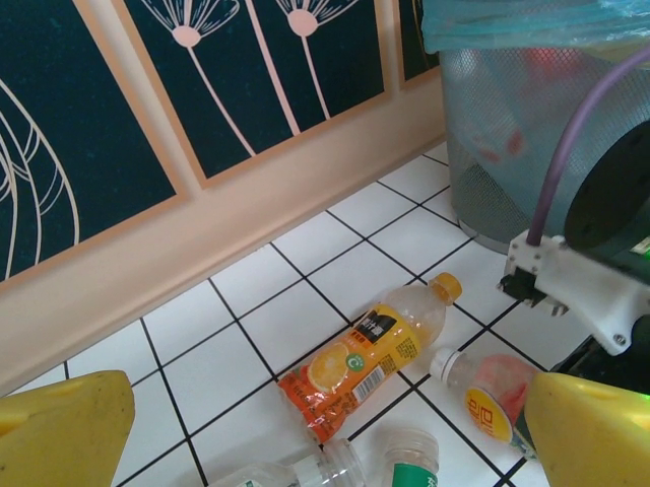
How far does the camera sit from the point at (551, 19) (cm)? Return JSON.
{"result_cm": 27.5}
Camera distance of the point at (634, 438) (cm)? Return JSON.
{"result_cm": 6.3}
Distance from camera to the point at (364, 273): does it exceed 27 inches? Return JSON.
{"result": false}
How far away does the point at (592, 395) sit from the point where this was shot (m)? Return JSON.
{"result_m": 0.077}
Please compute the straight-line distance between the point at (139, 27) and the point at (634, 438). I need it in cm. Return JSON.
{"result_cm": 49.7}
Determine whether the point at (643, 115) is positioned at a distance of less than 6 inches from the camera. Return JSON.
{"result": false}
